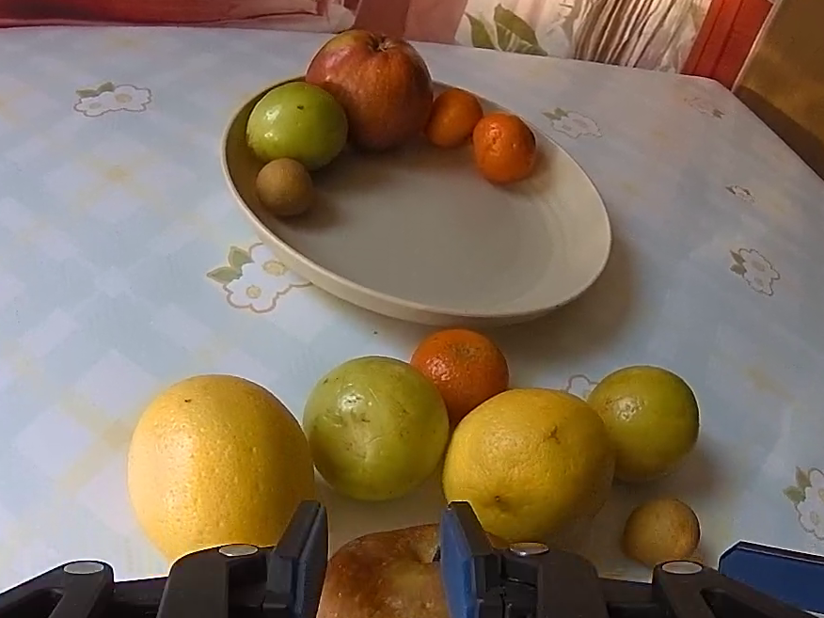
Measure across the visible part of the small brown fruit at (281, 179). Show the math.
Real size ≈ 2.8 cm
Edge pixels: (274, 159), (294, 216)
Size in the image = √((294 − 274)² + (216 − 159)²) = 60 px
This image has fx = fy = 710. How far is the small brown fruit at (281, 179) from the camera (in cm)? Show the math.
Depth = focal length × real size ÷ size in the image = 710 × 2.8 ÷ 60 = 33.1 cm
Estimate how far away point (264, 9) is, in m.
0.56
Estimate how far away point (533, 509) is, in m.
0.20
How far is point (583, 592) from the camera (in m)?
0.09
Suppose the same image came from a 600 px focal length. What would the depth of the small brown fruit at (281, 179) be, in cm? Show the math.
Depth = focal length × real size ÷ size in the image = 600 × 2.8 ÷ 60 = 28.0 cm
